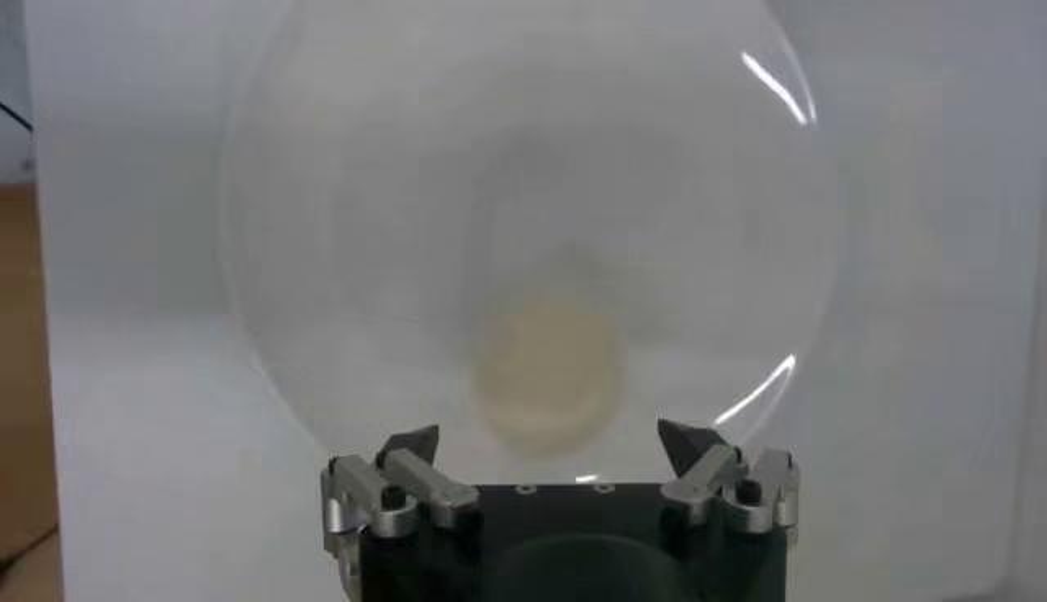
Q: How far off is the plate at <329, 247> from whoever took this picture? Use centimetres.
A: 26.1 centimetres
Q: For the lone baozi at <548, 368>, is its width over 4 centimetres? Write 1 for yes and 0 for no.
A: 1
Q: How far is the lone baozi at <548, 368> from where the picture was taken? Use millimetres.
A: 291 millimetres
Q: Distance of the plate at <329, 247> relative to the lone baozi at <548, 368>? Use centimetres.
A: 12.8 centimetres
